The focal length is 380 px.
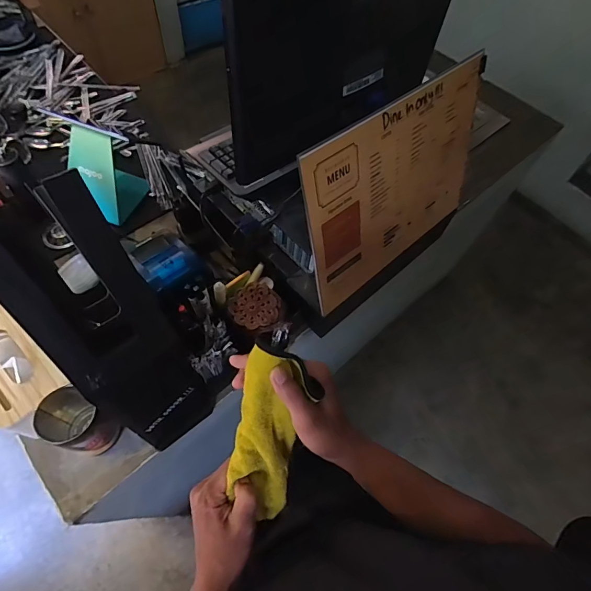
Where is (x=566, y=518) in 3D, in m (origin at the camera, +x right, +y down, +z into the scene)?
(0.901, 0.741, 1.273)

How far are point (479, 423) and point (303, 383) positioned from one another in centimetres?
149.5

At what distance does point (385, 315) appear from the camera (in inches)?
68.07

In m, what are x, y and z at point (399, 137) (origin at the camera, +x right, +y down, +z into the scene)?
(0.159, -0.242, 0.584)

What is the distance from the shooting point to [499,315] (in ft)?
5.845

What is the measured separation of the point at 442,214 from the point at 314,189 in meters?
0.406

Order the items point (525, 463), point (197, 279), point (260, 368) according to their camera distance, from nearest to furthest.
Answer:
1. point (260, 368)
2. point (197, 279)
3. point (525, 463)

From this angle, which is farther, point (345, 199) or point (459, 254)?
point (459, 254)

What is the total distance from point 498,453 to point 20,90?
2.022 metres

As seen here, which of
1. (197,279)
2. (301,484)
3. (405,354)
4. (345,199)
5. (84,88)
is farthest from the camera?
(405,354)

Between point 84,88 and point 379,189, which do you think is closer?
point 379,189

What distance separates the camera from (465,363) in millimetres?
1740

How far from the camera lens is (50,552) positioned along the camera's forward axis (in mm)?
1297

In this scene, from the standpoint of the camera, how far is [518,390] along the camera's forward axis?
169.8cm

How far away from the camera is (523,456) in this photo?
4.794 feet

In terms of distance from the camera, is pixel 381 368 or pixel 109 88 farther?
pixel 381 368

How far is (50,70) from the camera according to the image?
112.1 cm

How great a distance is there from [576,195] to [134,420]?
89.82 inches

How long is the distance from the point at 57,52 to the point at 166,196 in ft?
2.320

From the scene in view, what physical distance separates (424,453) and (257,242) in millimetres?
1212

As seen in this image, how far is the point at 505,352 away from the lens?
5.787 feet

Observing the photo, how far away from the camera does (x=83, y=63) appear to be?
1.183m

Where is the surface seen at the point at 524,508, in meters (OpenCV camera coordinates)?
(0.808, 0.749, 1.347)
